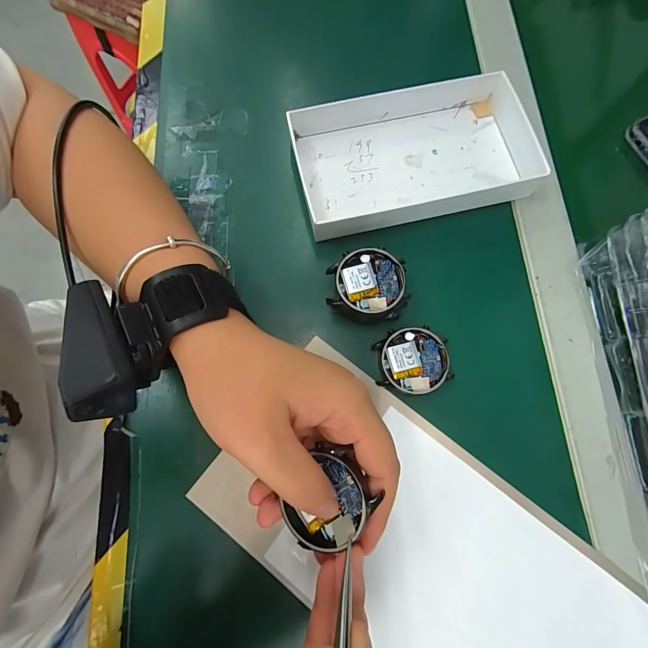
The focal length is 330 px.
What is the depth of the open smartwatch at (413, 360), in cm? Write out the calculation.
Endpoints: (371, 349), (447, 350)
Physical size ≈ 5.2 cm
Apparent size = √((447 − 371)² + (350 − 349)²) = 76 px
Distance = focal length × physical size ÷ apparent size = 330 × 5.2 ÷ 76 = 22.6 cm
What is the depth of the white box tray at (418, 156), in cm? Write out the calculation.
Endpoints: (299, 178), (533, 129)
Physical size ≈ 18.4 cm
Apparent size = √((533 − 299)² + (178 − 129)²) = 239 px
Distance = focal length × physical size ÷ apparent size = 330 × 18.4 ÷ 239 = 25.4 cm
